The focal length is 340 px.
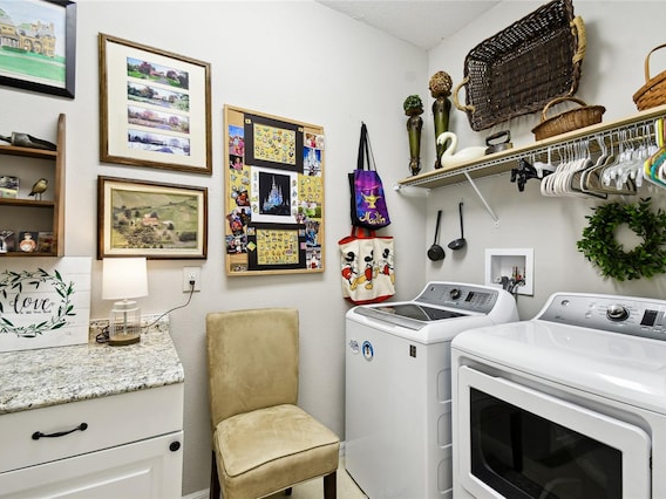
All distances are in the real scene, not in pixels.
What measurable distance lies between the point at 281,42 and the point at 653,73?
1.74m

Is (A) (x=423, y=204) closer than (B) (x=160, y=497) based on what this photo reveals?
No

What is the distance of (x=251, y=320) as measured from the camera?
171 cm

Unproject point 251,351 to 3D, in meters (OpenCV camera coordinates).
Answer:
(-0.40, 0.51, 1.69)

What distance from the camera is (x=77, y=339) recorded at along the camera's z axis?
4.32ft

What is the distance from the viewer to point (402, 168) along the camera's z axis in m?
2.32

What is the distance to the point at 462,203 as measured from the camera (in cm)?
215

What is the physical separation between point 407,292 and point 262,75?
1.60m

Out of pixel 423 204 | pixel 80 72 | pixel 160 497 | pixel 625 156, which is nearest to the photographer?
pixel 160 497

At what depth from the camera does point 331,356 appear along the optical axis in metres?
2.03

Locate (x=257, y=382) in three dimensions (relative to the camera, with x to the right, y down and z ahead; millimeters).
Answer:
(-371, 658, 1684)

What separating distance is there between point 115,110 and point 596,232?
2.17 metres

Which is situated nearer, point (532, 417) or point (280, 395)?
point (532, 417)

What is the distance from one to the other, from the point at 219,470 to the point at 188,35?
1.94 metres

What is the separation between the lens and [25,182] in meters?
1.35

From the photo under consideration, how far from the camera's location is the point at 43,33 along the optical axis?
1397 mm

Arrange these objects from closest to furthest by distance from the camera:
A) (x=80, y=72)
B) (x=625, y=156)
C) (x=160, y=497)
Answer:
(x=160, y=497) < (x=625, y=156) < (x=80, y=72)

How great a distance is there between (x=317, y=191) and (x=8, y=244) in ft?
4.38

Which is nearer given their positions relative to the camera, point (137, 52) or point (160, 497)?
point (160, 497)

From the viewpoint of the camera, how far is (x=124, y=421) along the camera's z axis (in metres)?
0.96

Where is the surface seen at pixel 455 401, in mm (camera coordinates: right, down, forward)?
(468, 577, 1275)

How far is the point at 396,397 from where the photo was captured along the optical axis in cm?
148

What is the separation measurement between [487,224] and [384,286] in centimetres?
72
